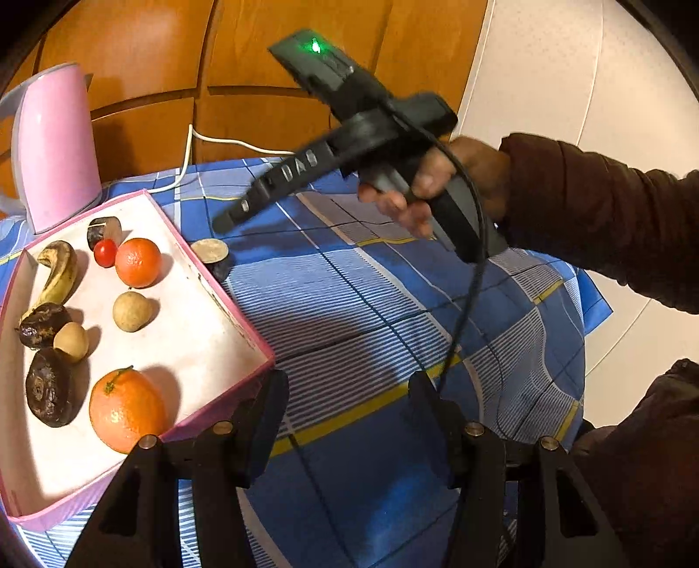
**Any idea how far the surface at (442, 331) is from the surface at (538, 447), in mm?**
They're about 145 millimetres apart.

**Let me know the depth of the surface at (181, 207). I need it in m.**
Around 0.27 metres.

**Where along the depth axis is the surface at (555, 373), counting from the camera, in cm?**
Around 24 centimetres.

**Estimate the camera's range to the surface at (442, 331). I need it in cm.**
20 centimetres or so.

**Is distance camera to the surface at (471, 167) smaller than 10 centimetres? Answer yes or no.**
No

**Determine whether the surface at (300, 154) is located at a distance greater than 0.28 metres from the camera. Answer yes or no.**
No

